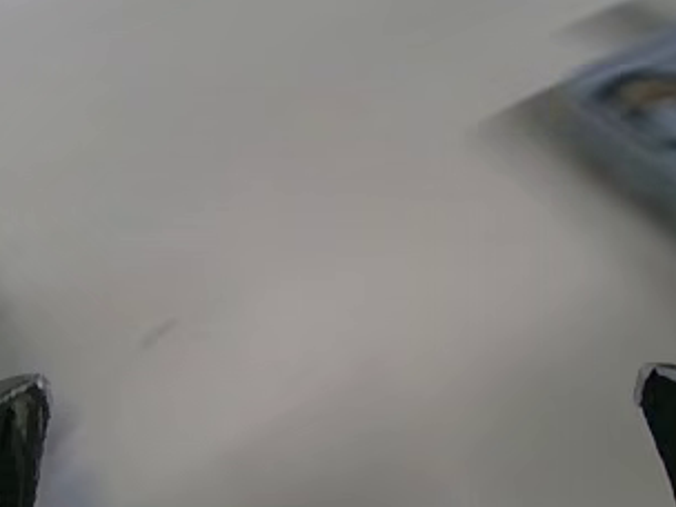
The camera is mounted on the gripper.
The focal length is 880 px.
The point at <652, 212> appears at a camera distance of 261 millimeters.
The actual distance between the point at <652, 212> and the point at <645, 187> is close to 7 millimeters.
The estimated depth of the point at <545, 163> from the camera is 271 millimeters.
In camera coordinates, the point at <665, 192> has a depth of 260 millimeters.
The camera depth at the point at <603, 196> is 263 millimeters.
The point at <645, 187> has a depth from the camera of 263 millimeters.
